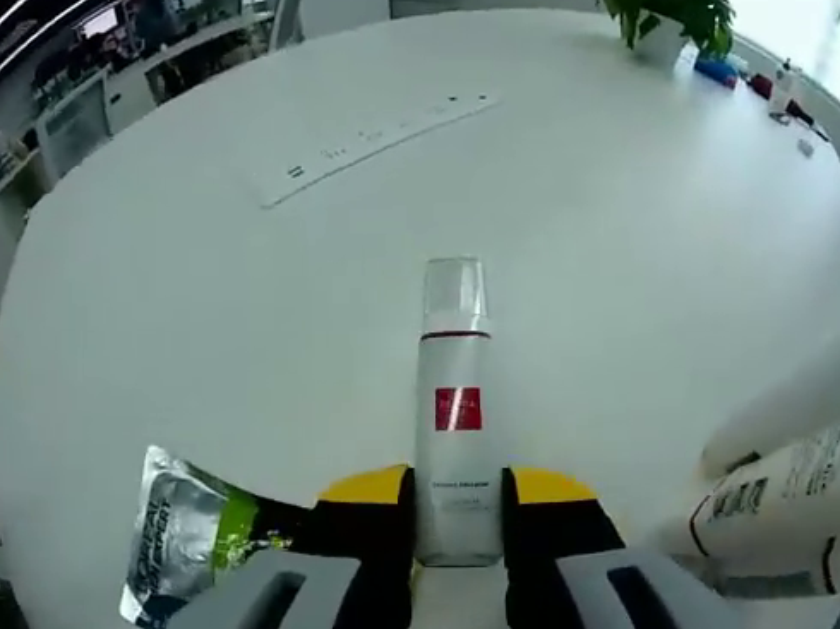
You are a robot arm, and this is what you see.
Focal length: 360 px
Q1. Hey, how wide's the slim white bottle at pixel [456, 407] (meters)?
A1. It measures about 0.022 meters.

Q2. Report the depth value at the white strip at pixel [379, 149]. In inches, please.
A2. Estimated at 11.8 inches.

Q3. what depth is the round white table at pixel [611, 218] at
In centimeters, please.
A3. 25.1 centimeters from the camera.

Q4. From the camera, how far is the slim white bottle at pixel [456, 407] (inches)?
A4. The camera is 4.3 inches from the slim white bottle at pixel [456, 407].

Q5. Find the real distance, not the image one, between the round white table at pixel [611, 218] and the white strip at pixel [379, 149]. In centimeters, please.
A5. ~20.5 centimeters

